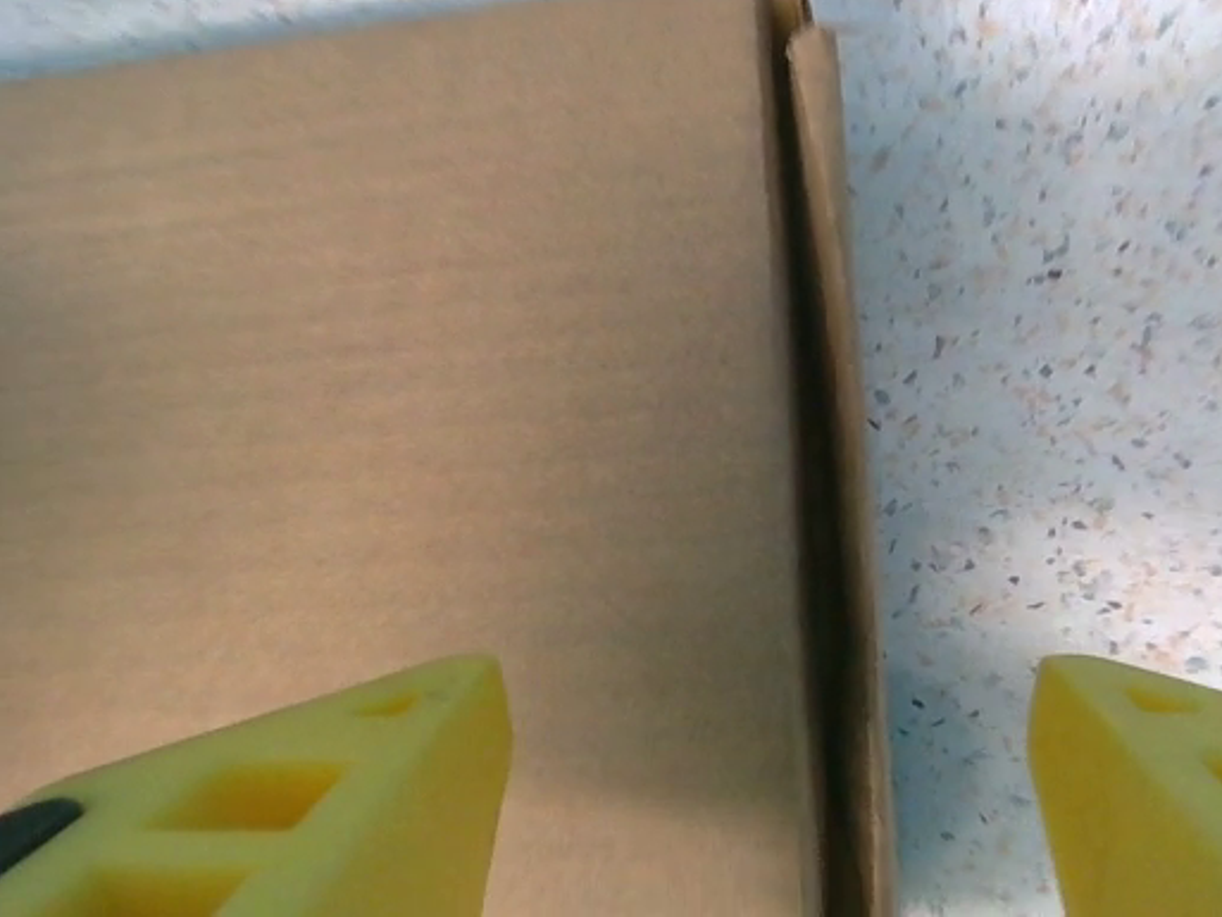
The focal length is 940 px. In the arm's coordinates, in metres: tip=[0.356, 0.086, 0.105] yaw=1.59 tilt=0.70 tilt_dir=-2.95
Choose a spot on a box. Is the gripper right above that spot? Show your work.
Box: at (370, 391)
Going straight down, the gripper lands at: (805, 665)
Error right in the picture: about -0.069 m
Error up in the picture: about 0.041 m
Picture right, in the arm's axes = (cos(yaw), sin(yaw)) = (cos(1.59), sin(1.59)) = (-0.019, 1.000)
Picture up, in the arm's axes = (-sin(yaw), cos(yaw)) = (-1.000, -0.019)
Move = error right * picture right + error up * picture up = -0.069 * (-0.019, 1.000) + 0.041 * (-1.000, -0.019) = (-0.040, -0.070) m
New position = tip + move = (0.356, 0.086) + (-0.040, -0.070) = (0.316, 0.016) m
Distance to move = sqrt((-0.040)^2 + (-0.070)^2) = 0.081 m
Lined up (within 0.02 m)? 0.081 >= 0.02, so no
